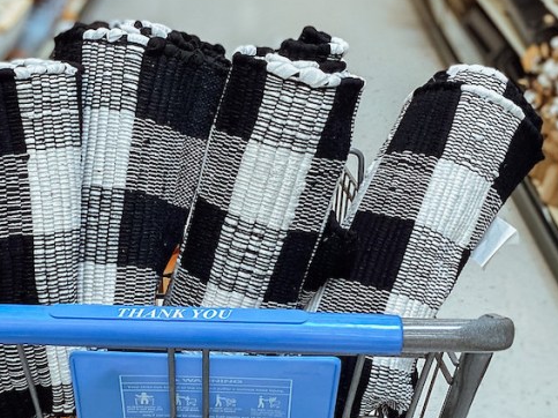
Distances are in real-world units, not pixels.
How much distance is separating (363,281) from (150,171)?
0.91ft

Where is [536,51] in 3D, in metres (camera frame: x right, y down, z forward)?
(0.93, -0.57, 3.47)

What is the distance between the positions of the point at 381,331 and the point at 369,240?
0.59ft

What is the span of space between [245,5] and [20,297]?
14.7 feet

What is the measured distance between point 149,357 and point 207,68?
0.32 meters

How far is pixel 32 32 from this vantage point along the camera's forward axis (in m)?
4.41

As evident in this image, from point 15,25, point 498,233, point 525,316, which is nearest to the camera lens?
point 498,233

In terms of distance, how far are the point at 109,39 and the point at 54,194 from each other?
180 millimetres

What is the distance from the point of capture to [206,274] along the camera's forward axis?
1.08 meters

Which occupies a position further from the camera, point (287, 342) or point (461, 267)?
point (461, 267)

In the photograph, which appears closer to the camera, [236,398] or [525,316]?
[236,398]

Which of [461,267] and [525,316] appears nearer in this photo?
[461,267]

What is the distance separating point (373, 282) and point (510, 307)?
607mm

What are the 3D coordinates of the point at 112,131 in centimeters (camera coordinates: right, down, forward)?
(-19, -9, 103)

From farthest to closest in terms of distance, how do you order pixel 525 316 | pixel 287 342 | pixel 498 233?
pixel 525 316 > pixel 498 233 > pixel 287 342

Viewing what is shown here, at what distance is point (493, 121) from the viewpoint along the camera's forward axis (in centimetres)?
102

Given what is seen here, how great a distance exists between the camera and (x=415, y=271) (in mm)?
1061

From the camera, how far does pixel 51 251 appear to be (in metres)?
1.01

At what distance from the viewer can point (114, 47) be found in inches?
39.8

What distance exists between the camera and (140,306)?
3.03ft

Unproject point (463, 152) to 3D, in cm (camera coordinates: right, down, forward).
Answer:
(20, -6, 103)

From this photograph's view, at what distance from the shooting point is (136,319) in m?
0.90

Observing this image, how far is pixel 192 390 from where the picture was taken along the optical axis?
3.20 ft
